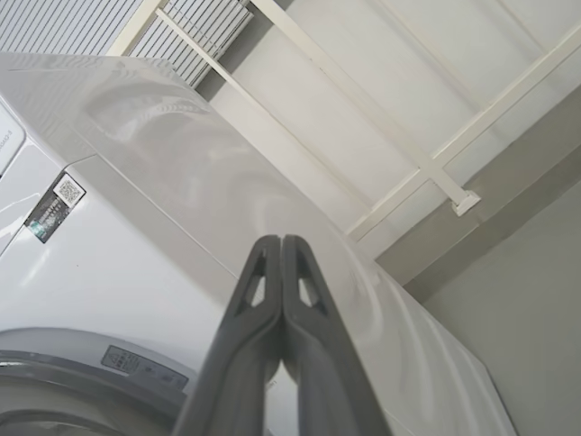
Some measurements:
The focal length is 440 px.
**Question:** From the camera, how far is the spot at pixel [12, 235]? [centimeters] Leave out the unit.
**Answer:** 36.3

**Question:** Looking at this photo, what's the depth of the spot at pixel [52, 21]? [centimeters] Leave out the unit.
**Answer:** 131.7

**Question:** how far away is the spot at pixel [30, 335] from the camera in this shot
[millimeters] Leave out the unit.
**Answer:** 377

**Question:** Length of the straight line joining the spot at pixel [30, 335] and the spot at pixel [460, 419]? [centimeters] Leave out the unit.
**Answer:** 50.0

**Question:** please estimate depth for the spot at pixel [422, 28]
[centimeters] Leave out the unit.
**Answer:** 116.3

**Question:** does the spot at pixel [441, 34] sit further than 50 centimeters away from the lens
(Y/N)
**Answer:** Y.

